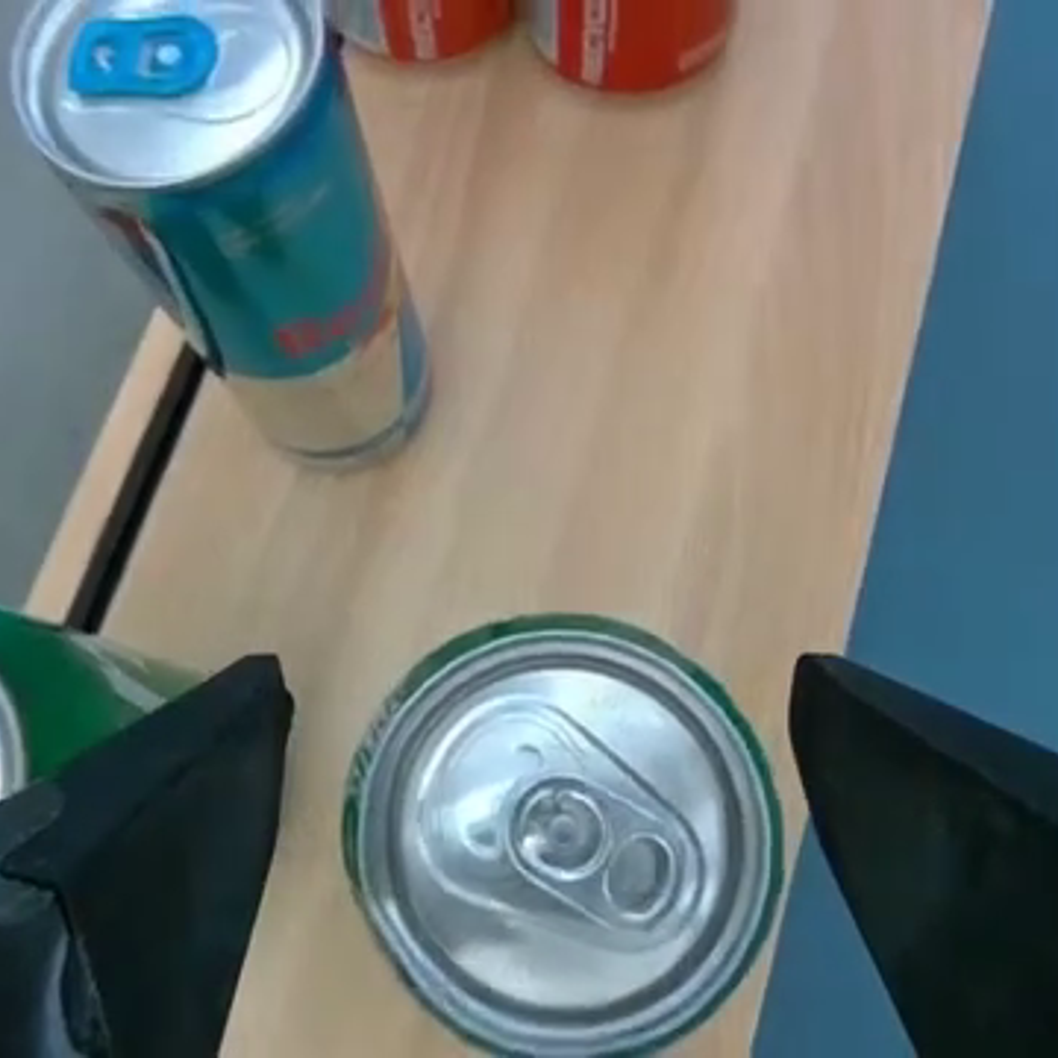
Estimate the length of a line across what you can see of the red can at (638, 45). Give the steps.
Actual span: about 5.5 cm
Opposite edges: (536, 45), (721, 45)
Span in pixels = 721 - 536 = 185 px
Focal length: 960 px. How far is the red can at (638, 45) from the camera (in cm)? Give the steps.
Distance from the camera = focal length * actual span / span in pixels = 960 * 5.5 / 185 = 28.5 cm
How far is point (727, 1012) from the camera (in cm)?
22.3
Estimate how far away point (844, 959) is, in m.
0.266
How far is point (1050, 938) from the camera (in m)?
0.066
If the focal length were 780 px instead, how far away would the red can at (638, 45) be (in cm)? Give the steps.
Distance from the camera = focal length * actual span / span in pixels = 780 * 5.5 / 185 = 23.2 cm
